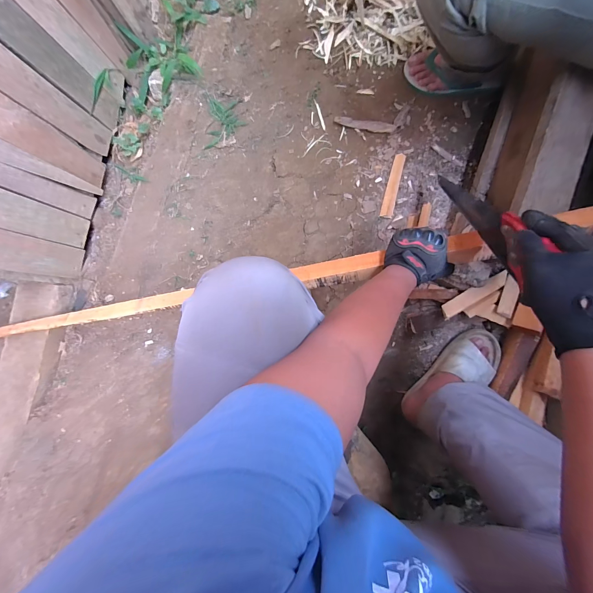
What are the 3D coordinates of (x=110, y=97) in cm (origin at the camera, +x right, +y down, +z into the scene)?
(-53.6, -58.2, 84.3)

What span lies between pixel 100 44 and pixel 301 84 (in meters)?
0.55

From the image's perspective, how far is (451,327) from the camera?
0.72 metres

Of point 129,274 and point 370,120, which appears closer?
point 370,120

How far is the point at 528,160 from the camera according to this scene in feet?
1.78

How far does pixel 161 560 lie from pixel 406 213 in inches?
31.97

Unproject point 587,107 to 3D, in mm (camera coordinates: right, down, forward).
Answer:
(594, -384, 536)

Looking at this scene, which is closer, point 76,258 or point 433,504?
point 433,504

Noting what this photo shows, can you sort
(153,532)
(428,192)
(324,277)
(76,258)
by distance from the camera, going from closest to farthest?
1. (153,532)
2. (324,277)
3. (428,192)
4. (76,258)

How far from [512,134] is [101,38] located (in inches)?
43.44

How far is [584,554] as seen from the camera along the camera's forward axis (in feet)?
0.82

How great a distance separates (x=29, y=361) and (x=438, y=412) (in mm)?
1067

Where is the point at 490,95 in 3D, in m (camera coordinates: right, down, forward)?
(0.527, -0.544, 0.724)

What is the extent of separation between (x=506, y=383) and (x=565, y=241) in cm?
46.2

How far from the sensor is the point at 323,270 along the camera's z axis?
58.8 centimetres

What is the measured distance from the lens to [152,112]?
2.873ft

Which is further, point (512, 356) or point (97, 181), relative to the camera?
point (97, 181)

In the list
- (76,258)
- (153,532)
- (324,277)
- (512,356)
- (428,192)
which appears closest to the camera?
(153,532)

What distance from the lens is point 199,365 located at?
285 millimetres

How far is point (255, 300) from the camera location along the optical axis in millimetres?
283

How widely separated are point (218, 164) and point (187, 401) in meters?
0.76

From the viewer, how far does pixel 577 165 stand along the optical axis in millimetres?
538

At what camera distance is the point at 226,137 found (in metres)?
0.85
